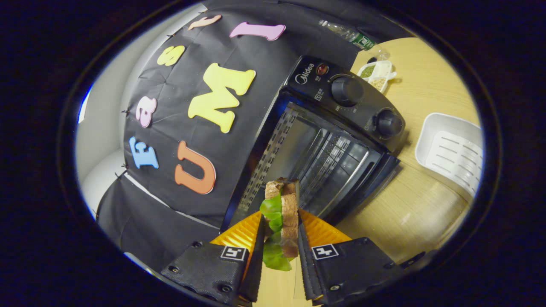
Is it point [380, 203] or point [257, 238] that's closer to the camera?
point [257, 238]
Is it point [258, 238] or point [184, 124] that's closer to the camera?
point [258, 238]
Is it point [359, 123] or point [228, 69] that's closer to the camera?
point [359, 123]
